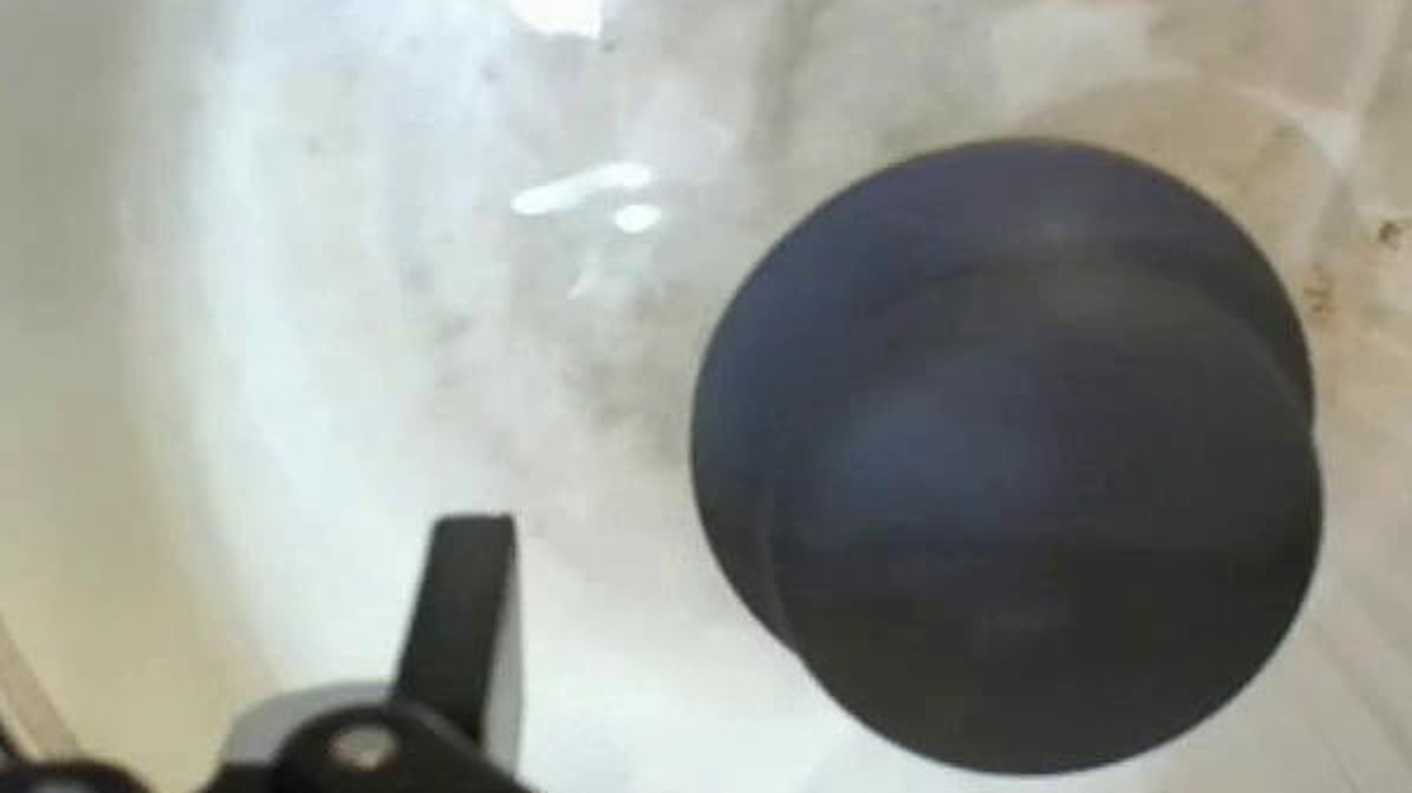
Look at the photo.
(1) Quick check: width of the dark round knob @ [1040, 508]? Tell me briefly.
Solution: Edge to edge, the dark round knob @ [1040, 508] spans 6.2cm.
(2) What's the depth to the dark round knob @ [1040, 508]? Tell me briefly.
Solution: The camera sees the dark round knob @ [1040, 508] at a depth of 16.1cm.
